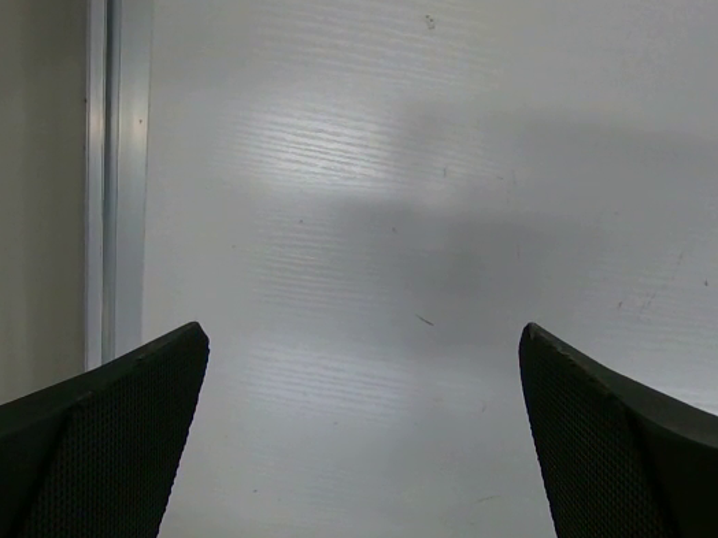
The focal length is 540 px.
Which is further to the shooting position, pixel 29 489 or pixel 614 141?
pixel 614 141

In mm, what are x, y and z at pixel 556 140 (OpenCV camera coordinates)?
(112, -73, 299)

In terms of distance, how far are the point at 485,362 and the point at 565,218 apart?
0.323 ft

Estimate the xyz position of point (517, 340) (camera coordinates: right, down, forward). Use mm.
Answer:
(96, 43, 323)

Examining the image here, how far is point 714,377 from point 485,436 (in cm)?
14.3

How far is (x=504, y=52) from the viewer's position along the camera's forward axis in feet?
0.963

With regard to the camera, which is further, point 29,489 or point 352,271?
point 352,271

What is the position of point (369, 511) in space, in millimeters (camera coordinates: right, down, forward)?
(7, 161, 356)

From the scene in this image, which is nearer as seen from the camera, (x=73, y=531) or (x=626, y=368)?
(x=73, y=531)

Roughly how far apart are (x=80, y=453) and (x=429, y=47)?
0.273m

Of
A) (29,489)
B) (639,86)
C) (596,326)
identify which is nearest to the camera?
(29,489)

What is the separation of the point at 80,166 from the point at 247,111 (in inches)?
4.75

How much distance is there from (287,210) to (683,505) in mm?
279

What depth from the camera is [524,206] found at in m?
0.308

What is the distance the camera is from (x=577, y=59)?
0.290 m

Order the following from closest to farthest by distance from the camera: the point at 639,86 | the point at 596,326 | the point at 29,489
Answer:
1. the point at 29,489
2. the point at 639,86
3. the point at 596,326

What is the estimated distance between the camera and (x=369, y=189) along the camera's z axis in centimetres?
31.6

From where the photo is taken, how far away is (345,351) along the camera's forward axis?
336 millimetres

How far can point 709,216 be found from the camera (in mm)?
298

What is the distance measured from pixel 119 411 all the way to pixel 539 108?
0.270 metres

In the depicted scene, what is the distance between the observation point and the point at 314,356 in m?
0.339

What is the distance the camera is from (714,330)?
31.0cm

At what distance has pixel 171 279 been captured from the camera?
1.112ft
